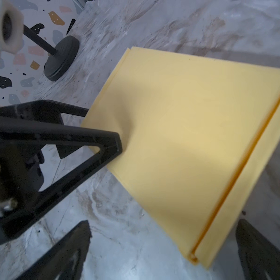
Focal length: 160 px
To line up with the box at [184, 133], the gripper must shift right.
Measured along the approach axis, the fingertips are short of the box at [184, 133] by 2.8 centimeters.
In the tool frame, the up-or-down offset from the tool line to the box at [184, 133] is 4.5 centimeters up.
